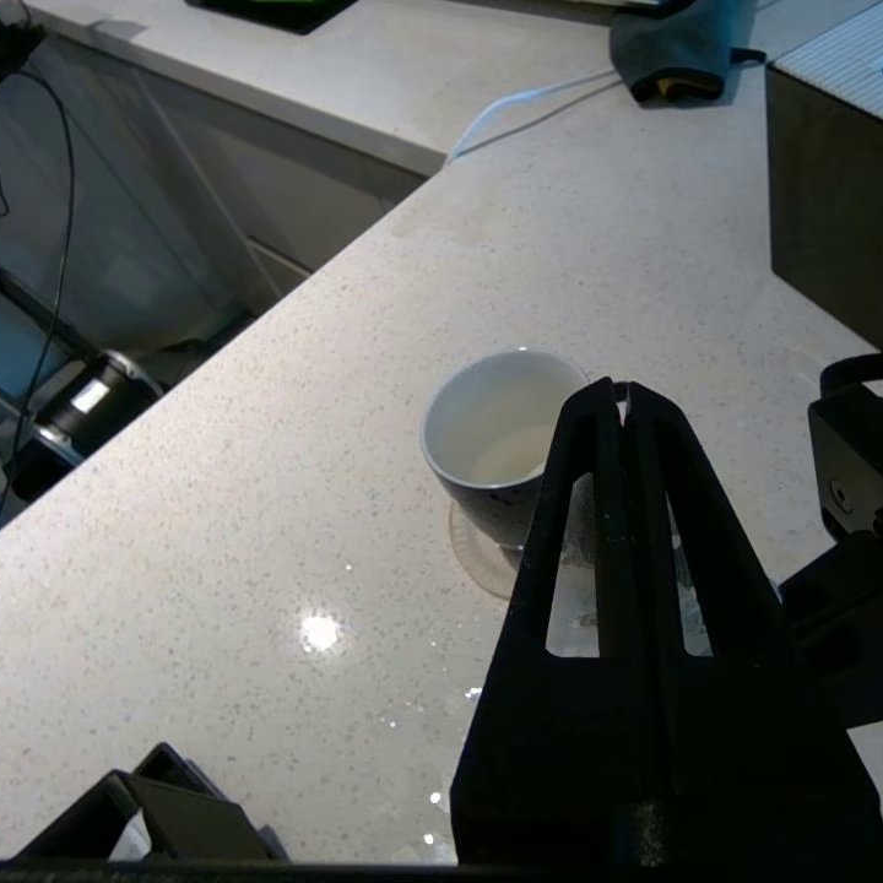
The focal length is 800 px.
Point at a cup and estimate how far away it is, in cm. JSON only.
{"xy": [493, 412], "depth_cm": 42.2}
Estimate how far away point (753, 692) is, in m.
0.08
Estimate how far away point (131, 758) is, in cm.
44.3
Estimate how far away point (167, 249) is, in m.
1.62
